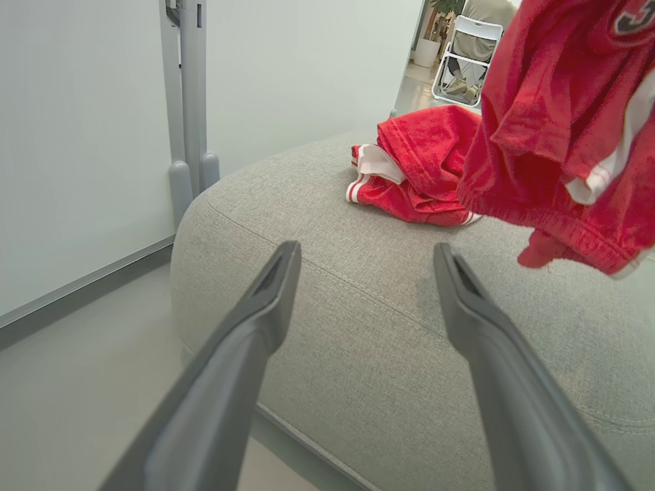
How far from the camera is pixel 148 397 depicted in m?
0.516

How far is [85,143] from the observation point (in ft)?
1.612

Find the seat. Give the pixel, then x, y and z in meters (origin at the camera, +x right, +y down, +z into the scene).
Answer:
[364, 341], at (0.033, 0.084, 0.293)

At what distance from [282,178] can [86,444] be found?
433mm

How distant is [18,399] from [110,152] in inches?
14.78

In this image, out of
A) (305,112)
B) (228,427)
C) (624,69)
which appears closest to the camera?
(228,427)

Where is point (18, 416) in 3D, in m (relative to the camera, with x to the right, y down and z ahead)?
(-0.416, 0.231, 0.467)

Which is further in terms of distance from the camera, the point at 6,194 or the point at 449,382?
the point at 6,194

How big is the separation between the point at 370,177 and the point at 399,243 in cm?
9.2

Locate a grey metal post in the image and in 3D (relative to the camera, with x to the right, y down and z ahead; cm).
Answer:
(187, 101), at (-24.5, -25.4, 59.8)

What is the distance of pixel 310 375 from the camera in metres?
0.331

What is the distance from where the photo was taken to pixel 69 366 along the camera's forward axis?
0.536 metres

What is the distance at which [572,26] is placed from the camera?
152 mm

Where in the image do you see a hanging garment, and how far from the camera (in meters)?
(568, 136), 0.161 meters

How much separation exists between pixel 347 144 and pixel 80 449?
1.804ft

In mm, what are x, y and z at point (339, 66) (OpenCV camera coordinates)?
(35, -501, 912)

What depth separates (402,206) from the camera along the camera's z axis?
0.345 meters

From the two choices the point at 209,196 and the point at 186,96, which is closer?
the point at 209,196

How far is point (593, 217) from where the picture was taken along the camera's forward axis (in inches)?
7.26

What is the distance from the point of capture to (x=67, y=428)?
0.466 metres
